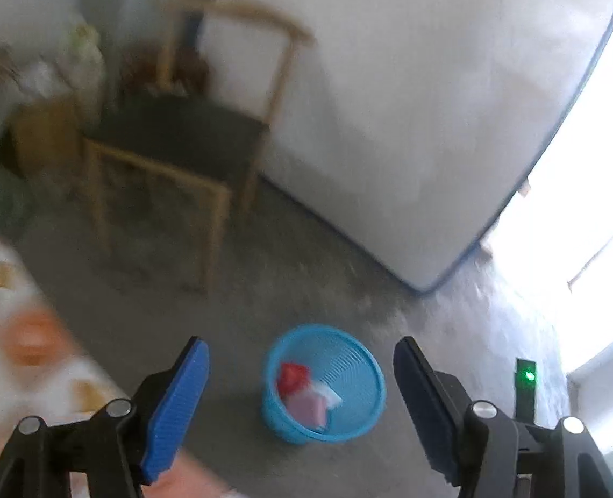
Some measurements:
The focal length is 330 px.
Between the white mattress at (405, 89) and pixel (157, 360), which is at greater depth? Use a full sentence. Given the white mattress at (405, 89) and pixel (157, 360), the farther one from the lens is the white mattress at (405, 89).
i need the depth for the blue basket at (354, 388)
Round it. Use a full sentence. The z-distance from the camera to the blue basket at (354, 388) is 70 centimeters.
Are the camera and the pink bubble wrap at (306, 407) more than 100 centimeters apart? No
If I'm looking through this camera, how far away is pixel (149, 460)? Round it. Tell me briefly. The scene depth at pixel (149, 460) is 6 centimeters.
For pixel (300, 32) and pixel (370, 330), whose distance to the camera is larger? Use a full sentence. Looking at pixel (300, 32) and pixel (370, 330), the one further back is pixel (370, 330).
